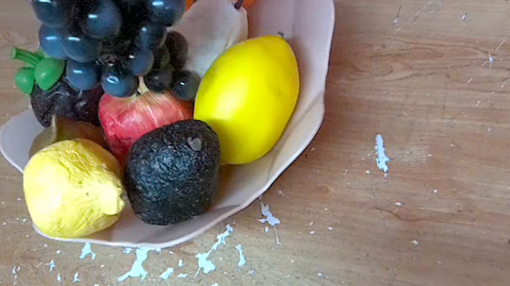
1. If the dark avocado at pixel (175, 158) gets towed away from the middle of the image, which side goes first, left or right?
left
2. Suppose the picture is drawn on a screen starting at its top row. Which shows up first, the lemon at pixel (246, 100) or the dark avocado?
the lemon
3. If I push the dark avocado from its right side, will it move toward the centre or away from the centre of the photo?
away from the centre
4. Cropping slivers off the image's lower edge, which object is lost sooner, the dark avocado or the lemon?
the dark avocado
